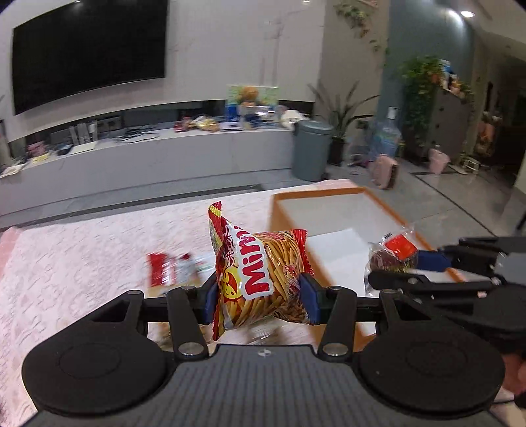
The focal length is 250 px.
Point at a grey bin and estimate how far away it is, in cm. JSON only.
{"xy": [311, 149], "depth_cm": 155.7}
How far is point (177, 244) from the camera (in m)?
0.47
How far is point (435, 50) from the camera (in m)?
1.80
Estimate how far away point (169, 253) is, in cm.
44.6
